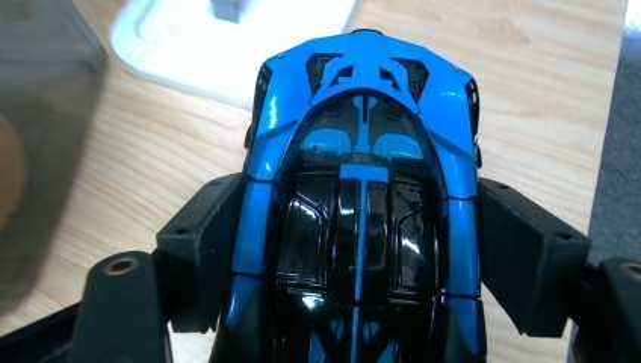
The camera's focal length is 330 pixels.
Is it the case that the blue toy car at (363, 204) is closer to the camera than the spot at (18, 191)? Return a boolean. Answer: true
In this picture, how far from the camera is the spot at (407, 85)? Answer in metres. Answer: 0.089 m
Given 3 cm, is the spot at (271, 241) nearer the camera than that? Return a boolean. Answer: false
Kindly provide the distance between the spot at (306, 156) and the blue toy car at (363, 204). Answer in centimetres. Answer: 2.0 cm
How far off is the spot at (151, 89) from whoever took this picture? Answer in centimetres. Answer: 24.0 cm
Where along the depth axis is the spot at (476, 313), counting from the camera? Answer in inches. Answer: 2.9 in
